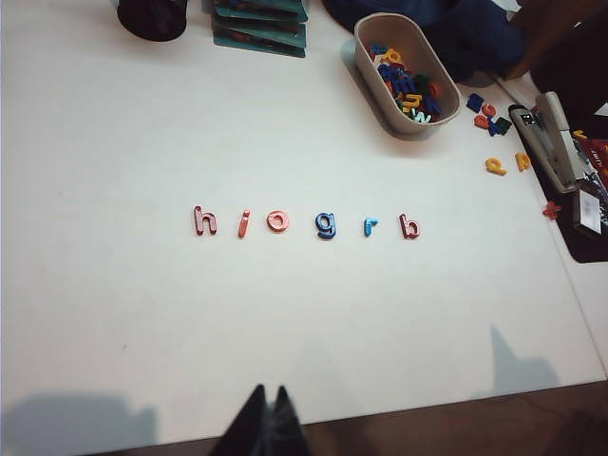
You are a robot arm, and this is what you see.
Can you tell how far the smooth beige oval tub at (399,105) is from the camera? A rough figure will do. 24 in.
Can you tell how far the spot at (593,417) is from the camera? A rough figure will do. 55 in.
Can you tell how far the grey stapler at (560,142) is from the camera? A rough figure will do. 26 in.
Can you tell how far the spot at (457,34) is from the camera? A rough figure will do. 25 in.
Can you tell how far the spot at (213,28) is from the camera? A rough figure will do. 23 in.
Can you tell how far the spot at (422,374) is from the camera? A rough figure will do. 18 in.
